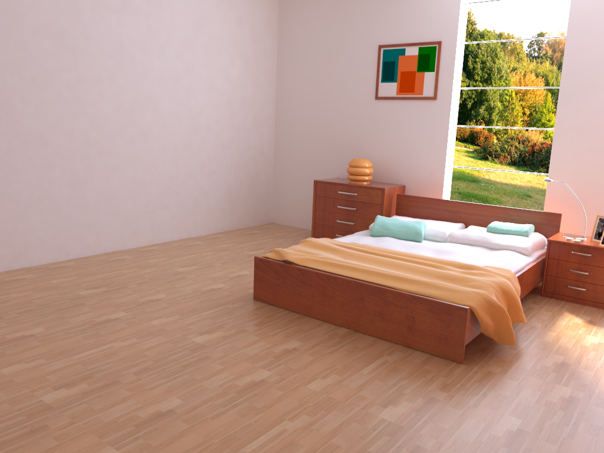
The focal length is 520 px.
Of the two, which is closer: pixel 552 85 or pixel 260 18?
pixel 260 18

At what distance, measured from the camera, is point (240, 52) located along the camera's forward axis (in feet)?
17.9

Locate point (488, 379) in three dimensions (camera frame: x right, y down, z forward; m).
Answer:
(0.88, 0.73, 2.49)

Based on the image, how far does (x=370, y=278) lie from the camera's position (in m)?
2.99

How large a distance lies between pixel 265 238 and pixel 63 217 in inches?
77.6

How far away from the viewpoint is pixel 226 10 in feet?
17.1

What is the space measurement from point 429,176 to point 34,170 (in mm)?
3388

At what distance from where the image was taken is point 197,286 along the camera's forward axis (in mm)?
3710

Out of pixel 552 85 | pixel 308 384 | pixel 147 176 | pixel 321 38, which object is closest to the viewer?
pixel 308 384

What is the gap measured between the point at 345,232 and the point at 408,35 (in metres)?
1.95

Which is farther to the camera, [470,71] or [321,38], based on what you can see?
[470,71]

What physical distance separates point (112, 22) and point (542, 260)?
3831mm

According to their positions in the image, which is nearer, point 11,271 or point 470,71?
point 11,271

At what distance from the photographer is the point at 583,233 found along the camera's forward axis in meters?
4.23

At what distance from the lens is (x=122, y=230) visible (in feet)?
15.2

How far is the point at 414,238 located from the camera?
4019mm

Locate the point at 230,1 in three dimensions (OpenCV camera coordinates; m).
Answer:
(-0.72, -2.25, 5.23)

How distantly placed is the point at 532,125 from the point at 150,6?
4503 millimetres

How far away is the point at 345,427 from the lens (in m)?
2.03

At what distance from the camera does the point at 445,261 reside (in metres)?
3.30

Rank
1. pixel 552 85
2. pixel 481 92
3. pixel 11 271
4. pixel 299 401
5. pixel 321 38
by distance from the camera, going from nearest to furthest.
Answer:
pixel 299 401
pixel 11 271
pixel 321 38
pixel 552 85
pixel 481 92

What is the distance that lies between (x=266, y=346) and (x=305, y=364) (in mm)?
279

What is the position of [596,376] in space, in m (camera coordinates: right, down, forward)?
(1.44, 0.73, 2.57)
